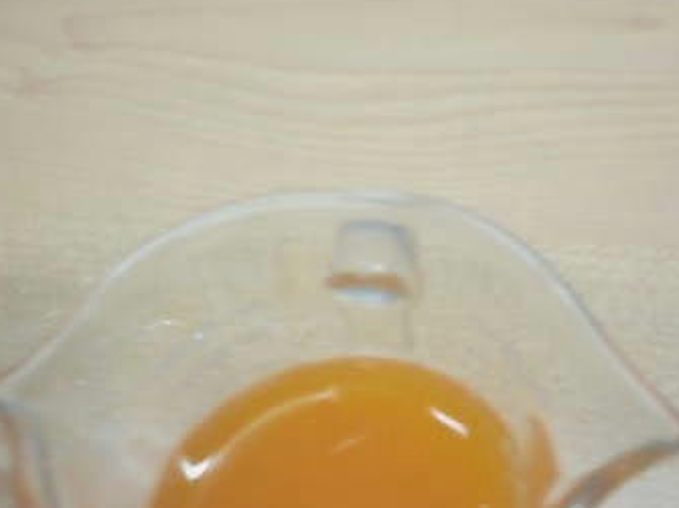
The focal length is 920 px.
Q1. camera to the surface at (378, 164) longer than camera to the surface at (655, 454)? (Y/N)
A1. Y

Q2. Tell me the distance between the surface at (655, 454) and the surface at (378, 164).
A2. 9.5 centimeters

Q3. Depth reading at the surface at (619, 5)?
A3. 25.8 centimeters

Q4. What distance separates the surface at (67, 274) from the surface at (619, 5)?
A4. 16.6 centimeters

